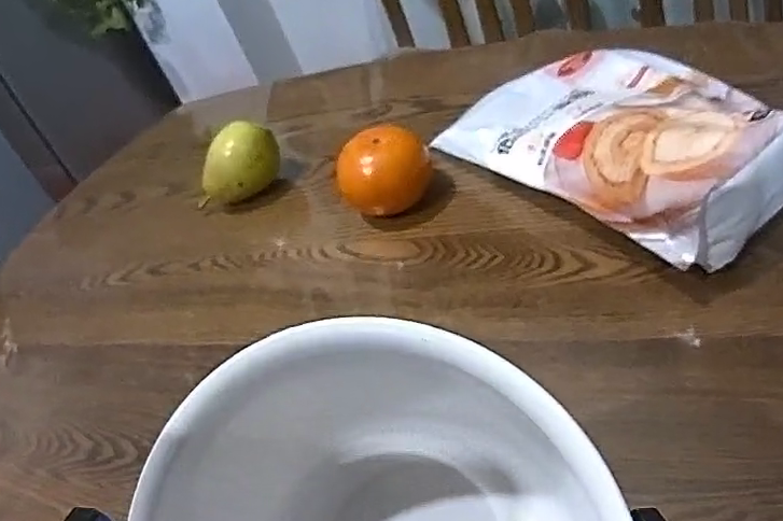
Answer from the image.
If the image were rotated a full 360 degrees, which side would the pear be on, right or left? -> left
If someone looks at a mirrored copy of this photo, which side, right or left, should they search for the snack bag seen at x=680, y=160? -> left
